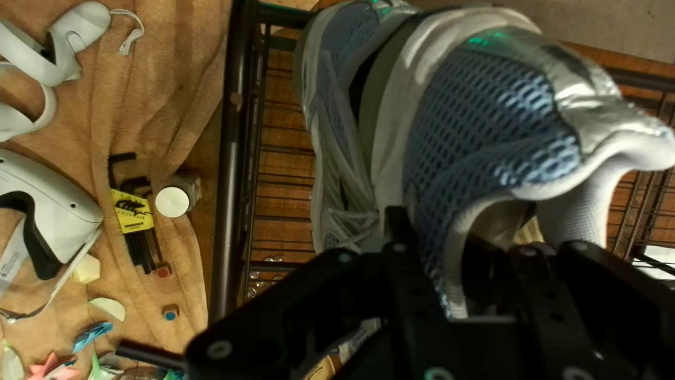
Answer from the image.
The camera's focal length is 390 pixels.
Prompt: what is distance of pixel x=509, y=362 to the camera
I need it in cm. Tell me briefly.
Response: Estimated at 8.2 centimeters.

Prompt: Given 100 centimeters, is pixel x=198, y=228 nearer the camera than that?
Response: yes

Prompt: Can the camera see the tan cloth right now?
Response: yes

